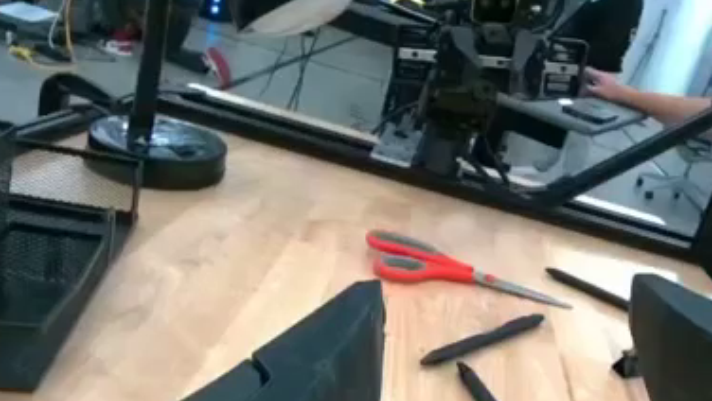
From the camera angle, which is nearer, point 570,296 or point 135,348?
point 135,348

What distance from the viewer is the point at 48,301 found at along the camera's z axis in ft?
1.233

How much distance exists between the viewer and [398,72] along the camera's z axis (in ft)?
1.999

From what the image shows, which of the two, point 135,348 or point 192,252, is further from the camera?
point 192,252

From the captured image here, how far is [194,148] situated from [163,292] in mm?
215

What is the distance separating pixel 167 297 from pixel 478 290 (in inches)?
9.95

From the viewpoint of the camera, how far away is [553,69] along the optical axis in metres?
0.569

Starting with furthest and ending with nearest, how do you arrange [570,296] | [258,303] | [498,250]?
1. [498,250]
2. [570,296]
3. [258,303]

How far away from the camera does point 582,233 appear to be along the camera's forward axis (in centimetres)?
73.2

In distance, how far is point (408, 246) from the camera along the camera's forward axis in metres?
0.579

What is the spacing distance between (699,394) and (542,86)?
0.533m

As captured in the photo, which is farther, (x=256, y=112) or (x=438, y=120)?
(x=256, y=112)

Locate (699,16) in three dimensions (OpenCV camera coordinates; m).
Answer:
(2.649, -1.430, 4.371)

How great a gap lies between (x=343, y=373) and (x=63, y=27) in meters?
4.353

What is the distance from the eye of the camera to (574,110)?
1.177m

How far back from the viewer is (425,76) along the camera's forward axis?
0.604 m

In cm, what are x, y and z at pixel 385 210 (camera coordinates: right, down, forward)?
(3.3, 1.1, 65.6)

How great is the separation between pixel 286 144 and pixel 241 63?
3844 mm

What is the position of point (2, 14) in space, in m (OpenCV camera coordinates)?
(-2.024, -1.087, 3.852)

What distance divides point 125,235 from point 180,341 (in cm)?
13.5

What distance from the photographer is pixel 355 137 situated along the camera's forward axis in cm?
84.0

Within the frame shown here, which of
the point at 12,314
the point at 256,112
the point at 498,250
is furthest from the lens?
the point at 256,112

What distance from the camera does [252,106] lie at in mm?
852
